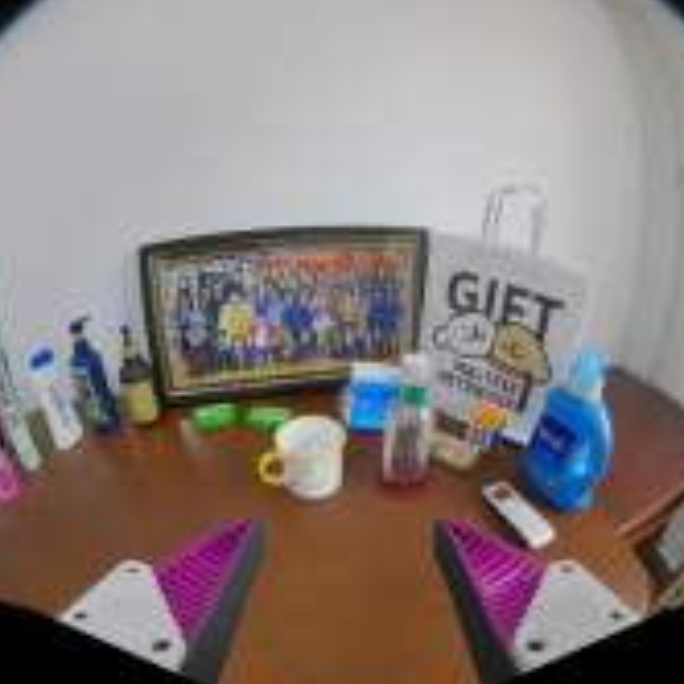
is point x=405, y=484 nearer to camera compared to point x=113, y=335
Options: No | Yes
Yes

Answer this for the image: point x=261, y=249 closer to the camera than point x=422, y=611?
Options: No | Yes
No

How much deeper does point x=236, y=368 sit in the image than point x=377, y=587?
Options: 0.302 metres | 0.146 metres
0.302 metres

How far does point x=203, y=360 lie from the point of view of this shot?
Options: 0.330 metres | 0.575 metres
0.575 metres

